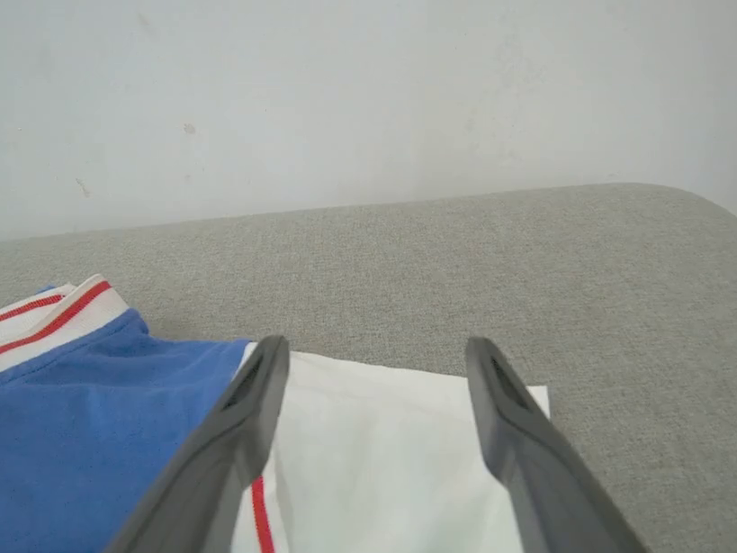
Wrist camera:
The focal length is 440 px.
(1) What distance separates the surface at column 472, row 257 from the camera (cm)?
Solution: 30.4 centimetres.
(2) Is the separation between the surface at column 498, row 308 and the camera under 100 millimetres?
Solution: No.
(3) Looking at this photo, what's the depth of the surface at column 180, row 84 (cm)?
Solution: 40.3 centimetres.
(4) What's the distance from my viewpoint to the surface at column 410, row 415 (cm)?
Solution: 18.7 centimetres.
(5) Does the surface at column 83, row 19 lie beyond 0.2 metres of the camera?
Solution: Yes.
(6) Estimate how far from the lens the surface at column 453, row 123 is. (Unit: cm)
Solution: 44.5 centimetres.
